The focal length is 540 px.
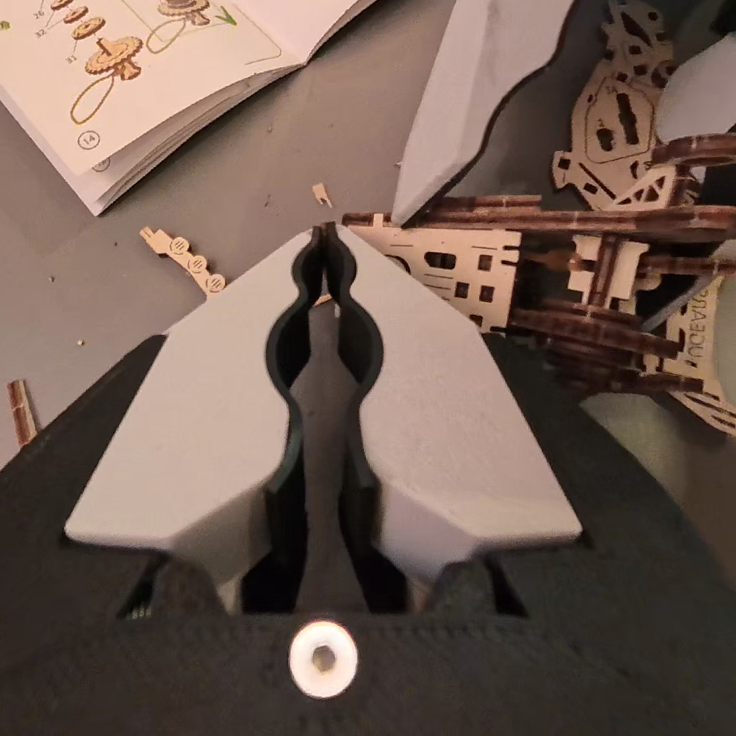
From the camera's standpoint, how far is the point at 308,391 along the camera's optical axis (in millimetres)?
156

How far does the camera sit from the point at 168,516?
6.7cm

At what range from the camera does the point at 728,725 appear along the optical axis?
0.187 ft

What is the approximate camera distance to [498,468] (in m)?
0.076

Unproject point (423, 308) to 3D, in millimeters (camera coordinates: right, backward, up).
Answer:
(10, -102, 13)

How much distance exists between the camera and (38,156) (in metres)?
0.162

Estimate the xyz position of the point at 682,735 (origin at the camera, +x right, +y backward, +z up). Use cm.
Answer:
(2.5, -5.2, -2.9)

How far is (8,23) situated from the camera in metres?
0.147

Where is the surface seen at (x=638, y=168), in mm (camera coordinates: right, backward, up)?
(83, -166, 65)

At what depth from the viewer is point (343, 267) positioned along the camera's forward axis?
11.7cm

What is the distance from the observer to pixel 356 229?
0.137 metres

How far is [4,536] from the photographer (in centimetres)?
6.4

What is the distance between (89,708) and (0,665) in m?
0.013

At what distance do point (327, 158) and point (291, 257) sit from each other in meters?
0.070
